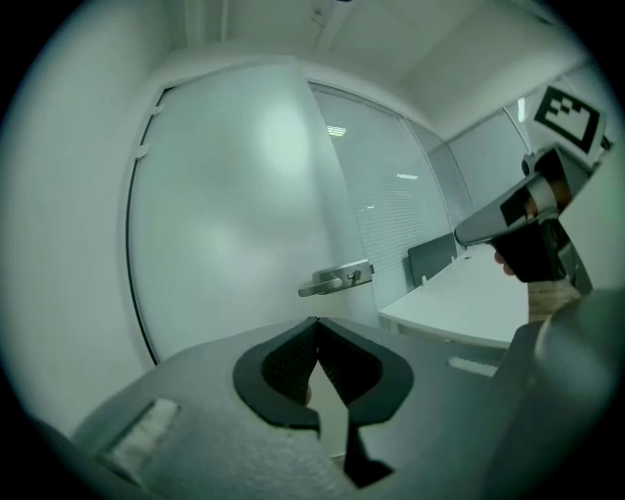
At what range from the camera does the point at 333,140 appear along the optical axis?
2.410 feet

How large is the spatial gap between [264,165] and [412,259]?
892mm

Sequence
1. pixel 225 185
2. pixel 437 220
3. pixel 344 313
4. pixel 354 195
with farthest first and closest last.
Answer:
pixel 437 220 > pixel 354 195 > pixel 344 313 > pixel 225 185

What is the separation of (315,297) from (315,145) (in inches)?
29.28

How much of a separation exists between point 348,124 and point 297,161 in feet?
1.801

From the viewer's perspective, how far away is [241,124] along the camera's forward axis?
1.855 ft

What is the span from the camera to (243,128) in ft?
1.860

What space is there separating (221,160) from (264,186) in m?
0.227

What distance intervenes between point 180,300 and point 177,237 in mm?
223

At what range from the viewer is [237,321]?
1.501 feet

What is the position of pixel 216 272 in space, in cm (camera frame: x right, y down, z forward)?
(-34.2, 8.9, 45.8)

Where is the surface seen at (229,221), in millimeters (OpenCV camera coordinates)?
(-312, -99, 500)

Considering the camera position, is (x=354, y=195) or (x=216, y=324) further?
(x=354, y=195)

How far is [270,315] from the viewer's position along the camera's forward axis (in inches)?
19.74

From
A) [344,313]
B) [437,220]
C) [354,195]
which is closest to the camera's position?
[344,313]

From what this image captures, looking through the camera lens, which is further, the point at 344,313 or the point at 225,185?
the point at 344,313

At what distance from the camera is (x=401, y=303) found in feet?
2.116

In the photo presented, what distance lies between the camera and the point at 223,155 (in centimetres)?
51.7

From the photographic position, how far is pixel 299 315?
1.770 feet

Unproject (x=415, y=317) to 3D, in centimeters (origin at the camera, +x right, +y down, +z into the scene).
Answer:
(40.3, 28.0, 48.5)

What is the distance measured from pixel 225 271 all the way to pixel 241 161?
46.3 cm

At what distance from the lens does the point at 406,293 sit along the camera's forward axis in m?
0.752
